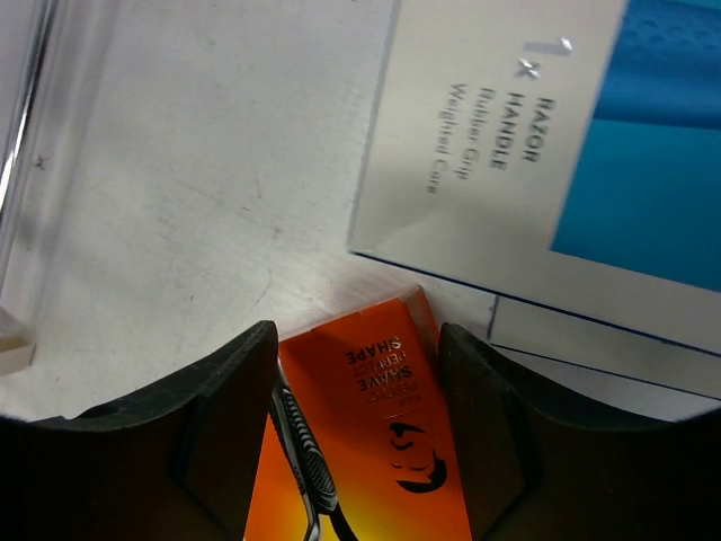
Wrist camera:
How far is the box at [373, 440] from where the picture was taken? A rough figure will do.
Approximately 6 in.
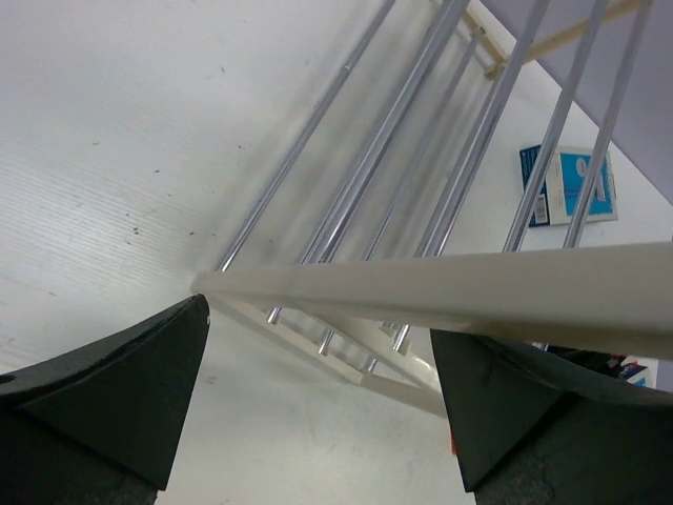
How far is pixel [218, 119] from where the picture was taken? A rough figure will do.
Approximately 14 in.
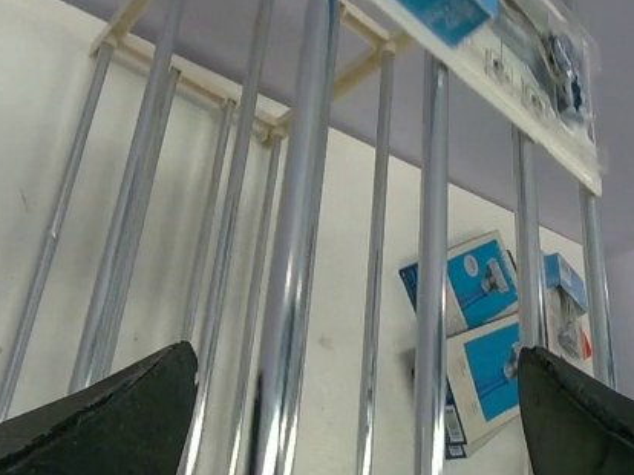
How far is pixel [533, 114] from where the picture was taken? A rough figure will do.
Approximately 11 in.
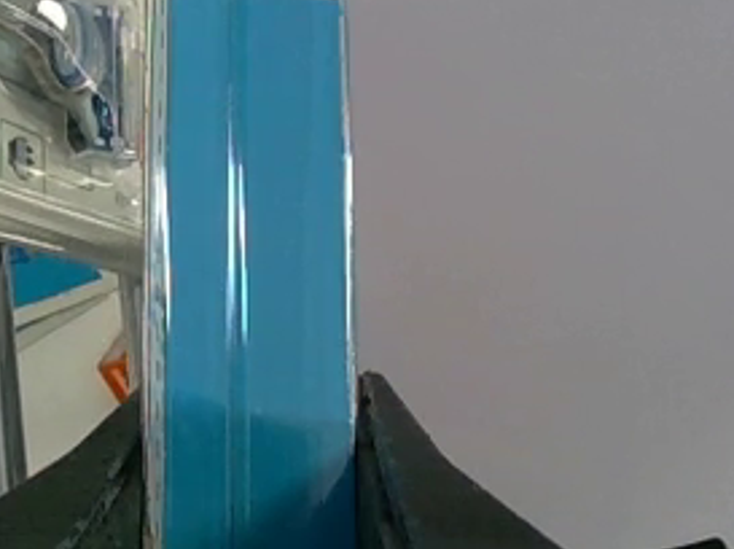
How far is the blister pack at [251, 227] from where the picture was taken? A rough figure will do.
Approximately 5 in.
